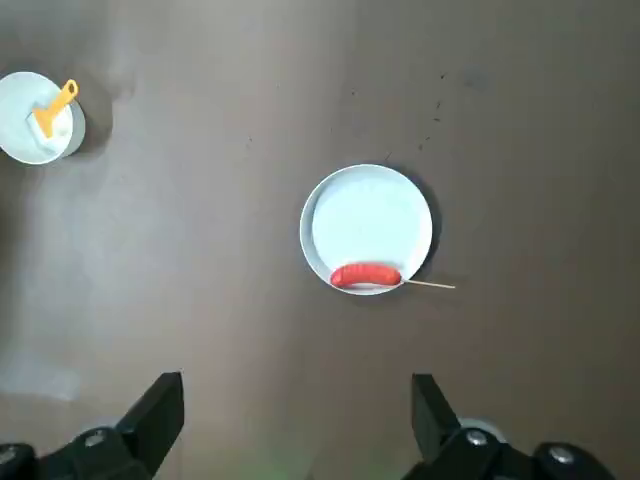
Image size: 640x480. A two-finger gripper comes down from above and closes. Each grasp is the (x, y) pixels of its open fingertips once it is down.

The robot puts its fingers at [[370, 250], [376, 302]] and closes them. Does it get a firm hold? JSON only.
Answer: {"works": true}

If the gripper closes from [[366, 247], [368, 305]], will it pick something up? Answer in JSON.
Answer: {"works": true}

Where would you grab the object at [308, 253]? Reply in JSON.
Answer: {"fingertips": [[364, 254], [372, 298]]}

